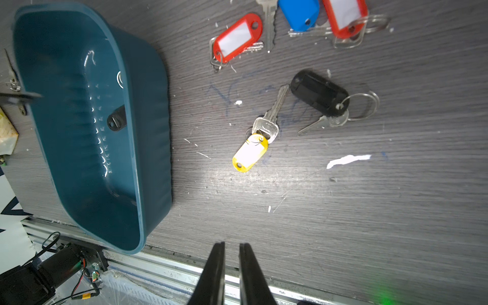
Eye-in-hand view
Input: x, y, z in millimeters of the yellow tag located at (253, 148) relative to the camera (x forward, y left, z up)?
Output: [177, -17, 4]
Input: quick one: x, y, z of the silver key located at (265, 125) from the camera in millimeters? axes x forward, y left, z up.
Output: [170, -28, 26]
